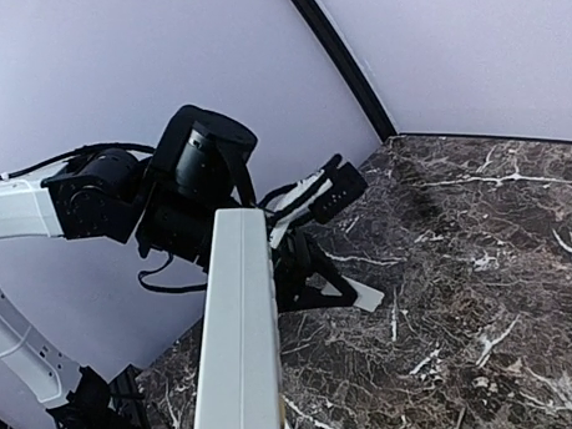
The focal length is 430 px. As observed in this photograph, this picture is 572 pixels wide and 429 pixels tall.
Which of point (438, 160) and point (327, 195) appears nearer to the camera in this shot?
point (327, 195)

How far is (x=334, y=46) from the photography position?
2.721 feet

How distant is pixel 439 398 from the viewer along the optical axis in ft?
1.203

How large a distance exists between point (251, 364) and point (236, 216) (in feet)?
0.232

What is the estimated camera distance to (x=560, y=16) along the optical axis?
438 millimetres

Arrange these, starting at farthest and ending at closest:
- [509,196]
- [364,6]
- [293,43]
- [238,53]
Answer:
[293,43]
[238,53]
[364,6]
[509,196]

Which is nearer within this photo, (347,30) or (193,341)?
(193,341)

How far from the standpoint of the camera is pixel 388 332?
47.4 cm

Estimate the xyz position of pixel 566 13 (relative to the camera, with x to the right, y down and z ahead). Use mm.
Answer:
(360, -257, 426)

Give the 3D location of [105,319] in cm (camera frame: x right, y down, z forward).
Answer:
(-32.4, 18.8, 70.3)

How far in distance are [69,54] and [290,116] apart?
16.80 inches

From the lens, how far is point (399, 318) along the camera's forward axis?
48.1 centimetres

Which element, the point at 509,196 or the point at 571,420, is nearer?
the point at 571,420

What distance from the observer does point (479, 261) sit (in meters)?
0.475

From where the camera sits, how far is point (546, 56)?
1.634 ft

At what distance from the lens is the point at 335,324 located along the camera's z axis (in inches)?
21.07

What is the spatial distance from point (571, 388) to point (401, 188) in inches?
17.75

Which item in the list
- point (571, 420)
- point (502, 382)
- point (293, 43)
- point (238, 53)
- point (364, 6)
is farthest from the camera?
point (293, 43)

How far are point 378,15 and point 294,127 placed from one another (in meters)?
0.271

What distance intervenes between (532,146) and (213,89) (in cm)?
54.3

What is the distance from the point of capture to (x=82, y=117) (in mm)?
643

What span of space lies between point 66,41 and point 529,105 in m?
0.747

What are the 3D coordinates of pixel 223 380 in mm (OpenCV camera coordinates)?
(-14, 39, 94)
